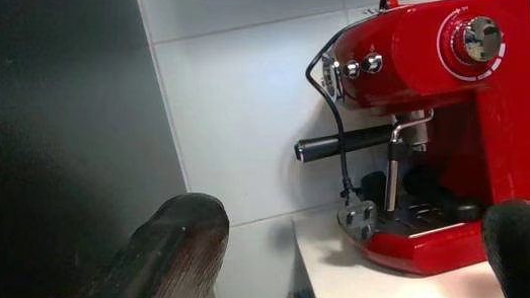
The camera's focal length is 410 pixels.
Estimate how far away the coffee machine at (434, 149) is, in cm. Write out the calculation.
Actual size ≈ 27.0 cm
Endpoints: (428, 2), (439, 272)
Apparent size = √((439 − 428)² + (272 − 2)²) = 270 px
Distance from the camera = focal length × actual size / apparent size = 410 × 27.0 / 270 = 41.0 cm
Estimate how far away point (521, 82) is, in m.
0.42
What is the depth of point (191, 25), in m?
0.57
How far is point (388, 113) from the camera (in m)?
0.47
